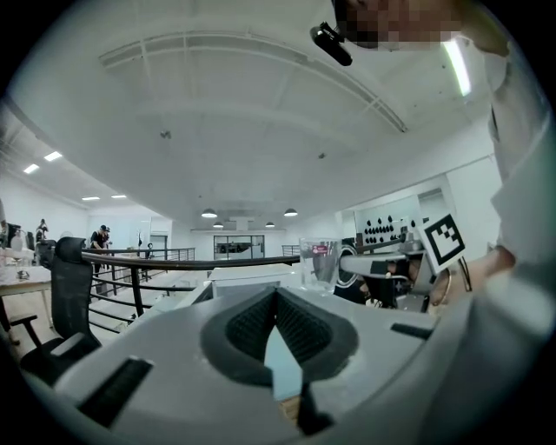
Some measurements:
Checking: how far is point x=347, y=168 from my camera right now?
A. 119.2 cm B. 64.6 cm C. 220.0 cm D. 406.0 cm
D
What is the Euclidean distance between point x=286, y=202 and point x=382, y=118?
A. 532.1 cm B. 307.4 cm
A
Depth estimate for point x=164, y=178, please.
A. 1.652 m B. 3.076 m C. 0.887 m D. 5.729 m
B
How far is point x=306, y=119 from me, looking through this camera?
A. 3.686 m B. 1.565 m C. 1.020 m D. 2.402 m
D
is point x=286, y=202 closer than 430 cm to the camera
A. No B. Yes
A
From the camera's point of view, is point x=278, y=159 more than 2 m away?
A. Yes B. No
A
